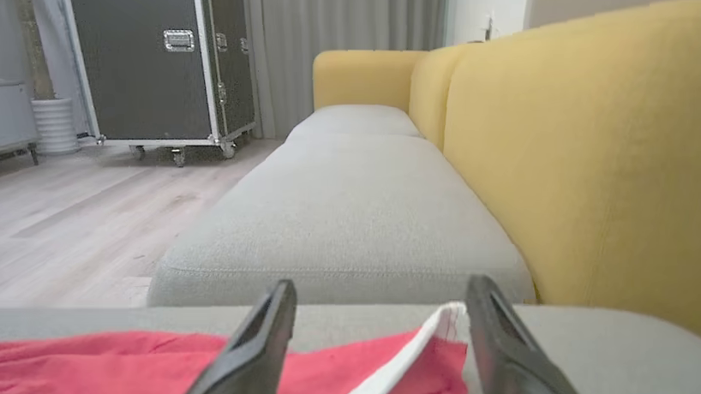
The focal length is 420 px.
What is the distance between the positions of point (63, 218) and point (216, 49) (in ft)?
4.29

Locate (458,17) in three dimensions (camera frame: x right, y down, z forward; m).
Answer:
(0.711, -1.170, 2.919)

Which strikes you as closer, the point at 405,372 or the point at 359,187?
the point at 405,372

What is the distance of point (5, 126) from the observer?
2480 mm

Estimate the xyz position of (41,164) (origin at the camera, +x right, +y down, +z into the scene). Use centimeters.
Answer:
(-191.8, -19.8, 275.5)

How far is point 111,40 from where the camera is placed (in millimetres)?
2465

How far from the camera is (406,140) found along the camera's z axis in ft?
4.71

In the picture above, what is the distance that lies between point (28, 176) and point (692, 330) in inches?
117.78

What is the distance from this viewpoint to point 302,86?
3.59 meters

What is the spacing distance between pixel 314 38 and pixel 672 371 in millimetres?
3505

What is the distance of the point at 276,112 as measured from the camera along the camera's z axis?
3.65 meters

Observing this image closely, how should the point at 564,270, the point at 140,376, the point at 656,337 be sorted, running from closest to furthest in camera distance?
the point at 140,376 < the point at 656,337 < the point at 564,270

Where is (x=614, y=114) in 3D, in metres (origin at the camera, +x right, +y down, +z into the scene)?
(0.306, -0.097, 0.488)

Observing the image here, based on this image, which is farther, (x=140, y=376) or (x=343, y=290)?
(x=343, y=290)

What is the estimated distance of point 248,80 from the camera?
10.853ft

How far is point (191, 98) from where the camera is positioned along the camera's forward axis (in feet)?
8.33

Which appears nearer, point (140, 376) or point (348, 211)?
point (140, 376)

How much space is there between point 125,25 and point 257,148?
108.5cm

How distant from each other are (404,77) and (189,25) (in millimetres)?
1216

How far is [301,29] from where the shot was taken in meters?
3.48

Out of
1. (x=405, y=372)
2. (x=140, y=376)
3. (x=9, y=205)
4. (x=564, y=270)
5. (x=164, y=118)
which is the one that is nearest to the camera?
(x=140, y=376)

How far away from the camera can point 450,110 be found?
1.47m

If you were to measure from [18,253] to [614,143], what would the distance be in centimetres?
176.6
